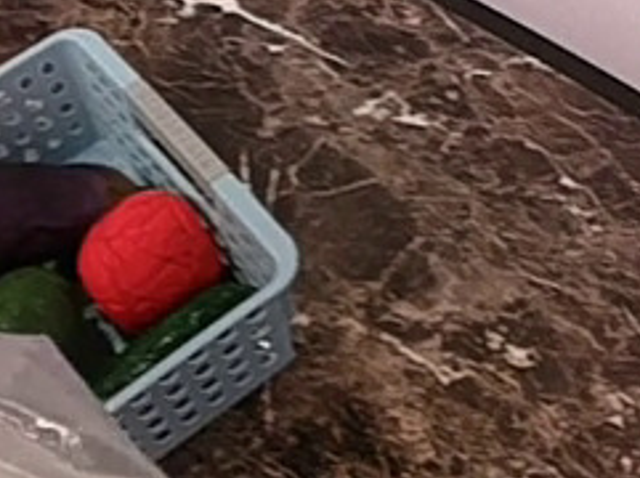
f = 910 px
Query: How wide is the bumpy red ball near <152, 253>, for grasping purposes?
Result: ~2.4 inches
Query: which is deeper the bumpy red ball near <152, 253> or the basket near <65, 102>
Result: the basket
